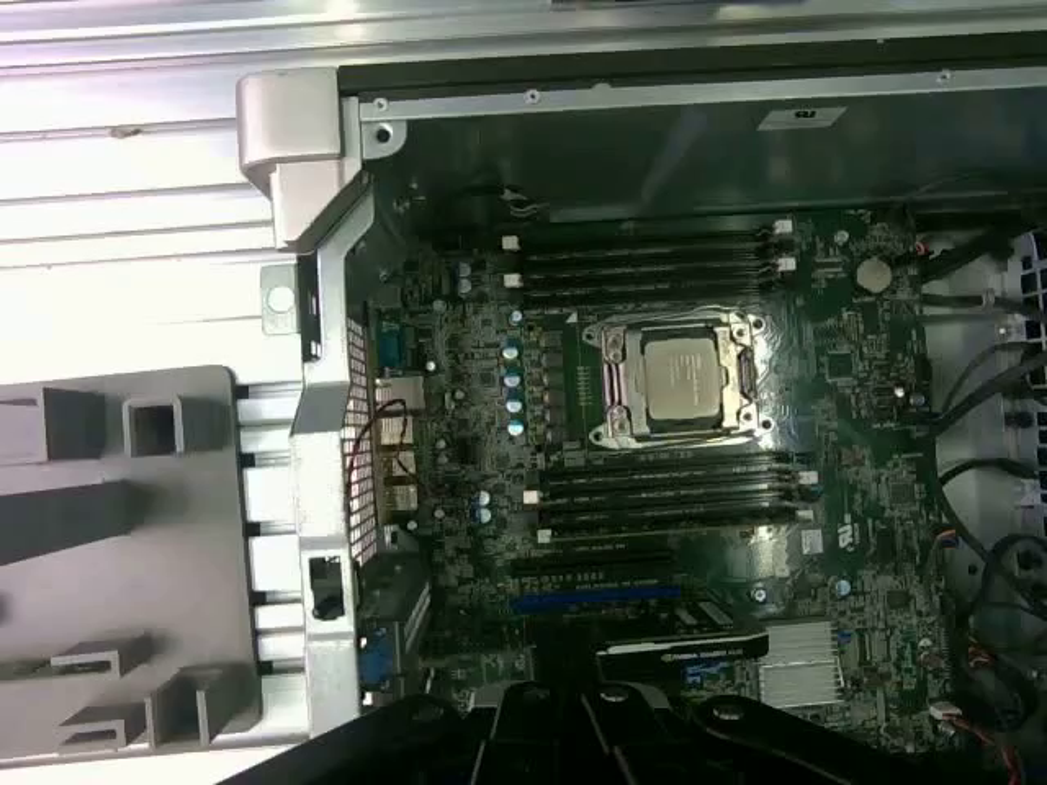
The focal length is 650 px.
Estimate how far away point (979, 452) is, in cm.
36.5
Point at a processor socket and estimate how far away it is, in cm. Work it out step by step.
Location: (678, 368)
Edge pixels: (603, 383), (755, 372)
Size in pixels = √((755 - 603)² + (383 - 372)²) = 152 px
Actual size ≈ 8.4 cm
Distance = focal length · actual size / size in pixels = 650 · 8.4 / 152 = 35.9 cm
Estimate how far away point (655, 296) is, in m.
0.360
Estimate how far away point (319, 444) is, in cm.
20.5
